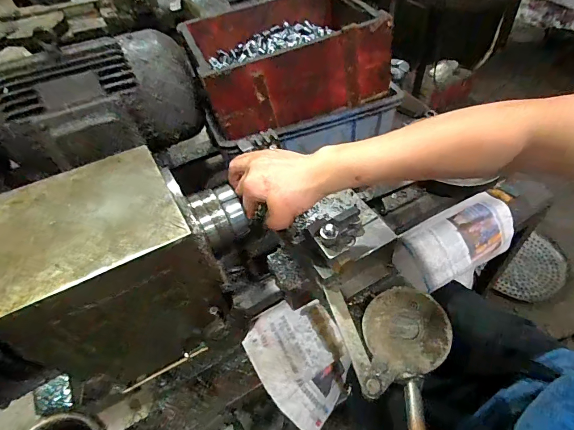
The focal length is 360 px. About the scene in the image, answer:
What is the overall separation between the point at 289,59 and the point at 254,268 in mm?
364

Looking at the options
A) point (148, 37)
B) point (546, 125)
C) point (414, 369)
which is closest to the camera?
point (546, 125)

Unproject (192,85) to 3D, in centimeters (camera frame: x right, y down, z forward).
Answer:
(-15.8, -22.1, 65.4)

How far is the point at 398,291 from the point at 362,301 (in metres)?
0.050

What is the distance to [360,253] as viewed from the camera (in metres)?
0.433

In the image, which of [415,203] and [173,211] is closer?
[173,211]

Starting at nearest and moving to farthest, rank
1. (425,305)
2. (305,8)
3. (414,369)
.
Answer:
(414,369), (425,305), (305,8)

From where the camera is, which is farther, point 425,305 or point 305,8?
point 305,8

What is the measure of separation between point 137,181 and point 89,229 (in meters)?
0.069

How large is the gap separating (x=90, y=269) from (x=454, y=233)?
566 millimetres

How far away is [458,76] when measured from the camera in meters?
2.126

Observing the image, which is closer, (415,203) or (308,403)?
(415,203)

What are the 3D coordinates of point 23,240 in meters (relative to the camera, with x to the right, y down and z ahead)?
(-0.240, 0.025, 0.360)

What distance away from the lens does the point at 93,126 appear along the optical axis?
0.559 meters

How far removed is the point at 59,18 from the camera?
1156 millimetres

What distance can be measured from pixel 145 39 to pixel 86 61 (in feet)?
0.322

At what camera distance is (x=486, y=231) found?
64.0 cm

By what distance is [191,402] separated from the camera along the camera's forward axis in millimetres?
534

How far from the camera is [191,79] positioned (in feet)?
2.129

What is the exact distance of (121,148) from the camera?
1.950 ft

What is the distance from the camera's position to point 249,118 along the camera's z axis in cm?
67.1

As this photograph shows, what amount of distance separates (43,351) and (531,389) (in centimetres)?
58.9

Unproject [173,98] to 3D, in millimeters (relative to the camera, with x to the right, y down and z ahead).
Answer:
(-189, -198, 653)
